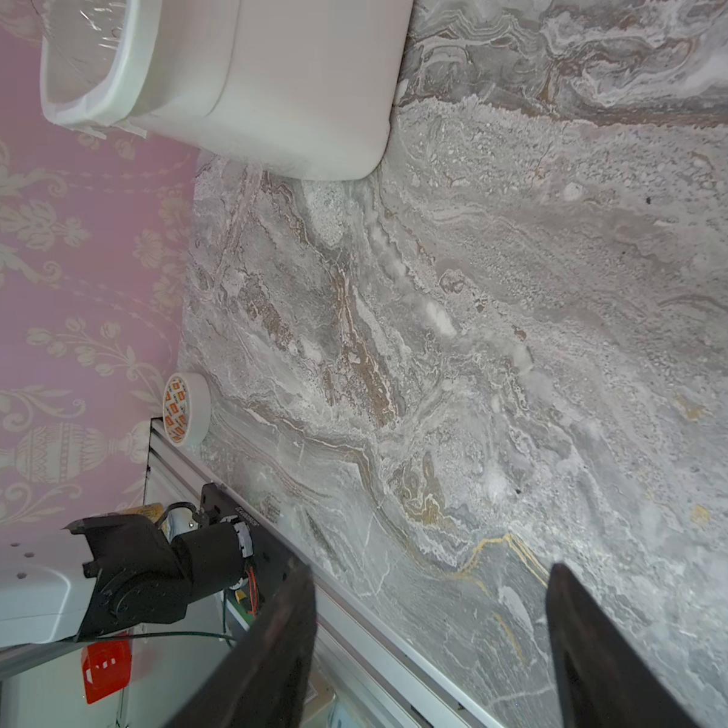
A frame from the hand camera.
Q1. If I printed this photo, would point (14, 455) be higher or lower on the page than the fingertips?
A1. higher

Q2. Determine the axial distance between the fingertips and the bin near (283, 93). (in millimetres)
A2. 232 millimetres

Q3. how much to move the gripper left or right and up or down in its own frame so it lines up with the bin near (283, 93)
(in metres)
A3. left 0.091 metres, up 0.111 metres

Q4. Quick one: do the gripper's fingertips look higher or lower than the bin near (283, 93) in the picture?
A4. lower

